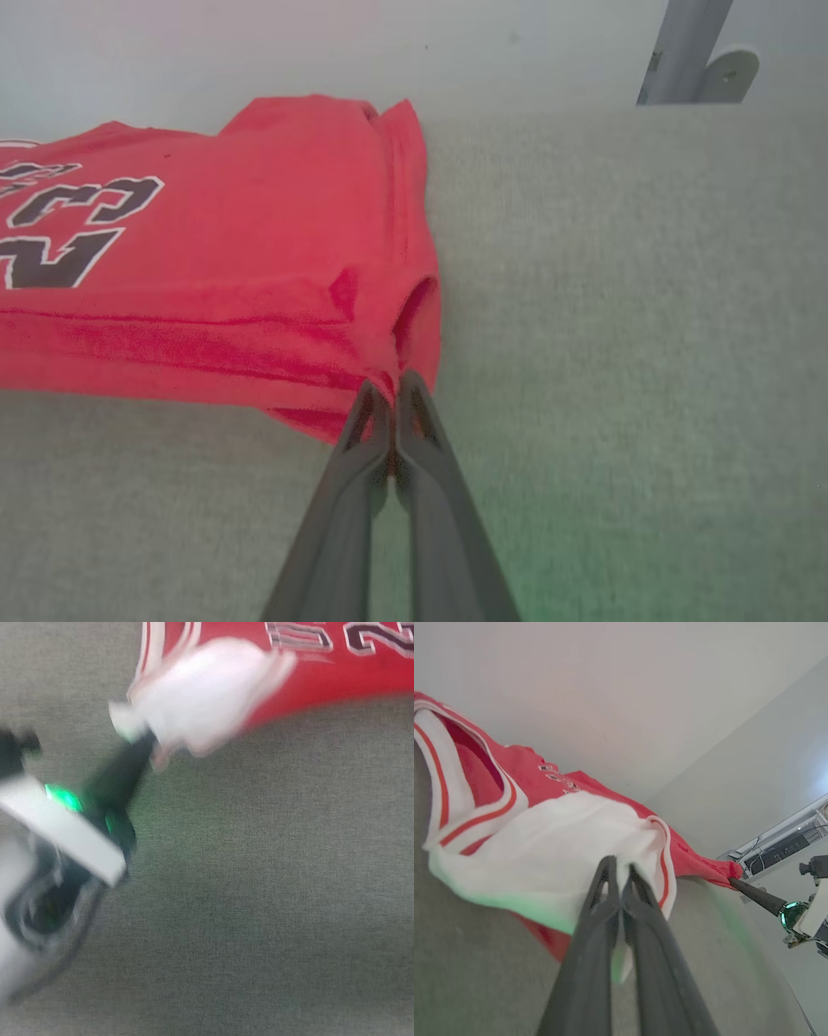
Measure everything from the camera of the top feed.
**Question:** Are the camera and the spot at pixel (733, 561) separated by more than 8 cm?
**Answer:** Yes.

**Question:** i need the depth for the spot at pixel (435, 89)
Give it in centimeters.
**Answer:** 38.1

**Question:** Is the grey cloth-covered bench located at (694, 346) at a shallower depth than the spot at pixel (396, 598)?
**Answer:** No.

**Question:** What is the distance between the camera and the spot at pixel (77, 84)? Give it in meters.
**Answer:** 0.356

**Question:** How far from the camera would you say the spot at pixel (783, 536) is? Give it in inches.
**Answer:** 5.5

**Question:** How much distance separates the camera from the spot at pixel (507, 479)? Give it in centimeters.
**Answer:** 15.4

